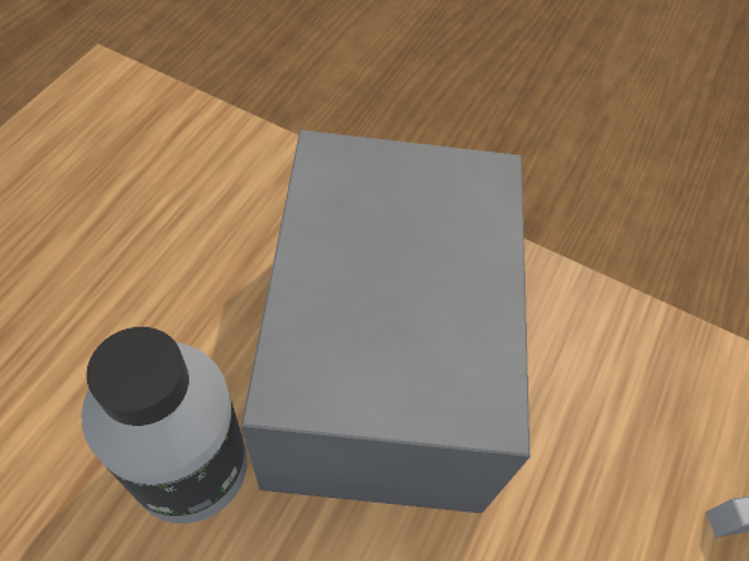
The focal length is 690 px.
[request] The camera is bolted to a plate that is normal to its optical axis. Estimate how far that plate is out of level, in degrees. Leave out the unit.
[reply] 32
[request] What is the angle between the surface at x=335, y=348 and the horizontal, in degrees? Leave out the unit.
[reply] 0
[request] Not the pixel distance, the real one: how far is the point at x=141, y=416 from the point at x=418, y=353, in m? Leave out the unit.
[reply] 0.099
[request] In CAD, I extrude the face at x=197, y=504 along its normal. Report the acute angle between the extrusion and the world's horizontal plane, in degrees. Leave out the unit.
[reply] 0
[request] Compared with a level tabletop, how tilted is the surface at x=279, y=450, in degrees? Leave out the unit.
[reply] 90
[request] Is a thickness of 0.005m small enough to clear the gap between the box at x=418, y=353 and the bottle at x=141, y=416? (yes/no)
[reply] Yes
